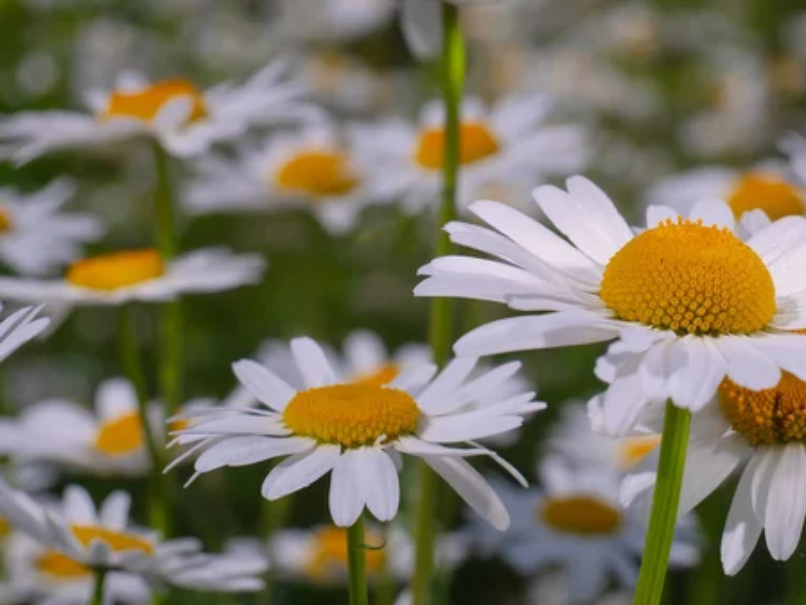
Is the out-of-focus white flower at x=481, y=149's width under 0.9 in? Reply YES or NO.
=> NO
How far does the out-of-focus white flower at x=481, y=149 lie from the point of view of this shot?
=> About 14.5 in
Measure the yellow pollen disc at x=690, y=280 for me, longest side.
=> About 0.7 in
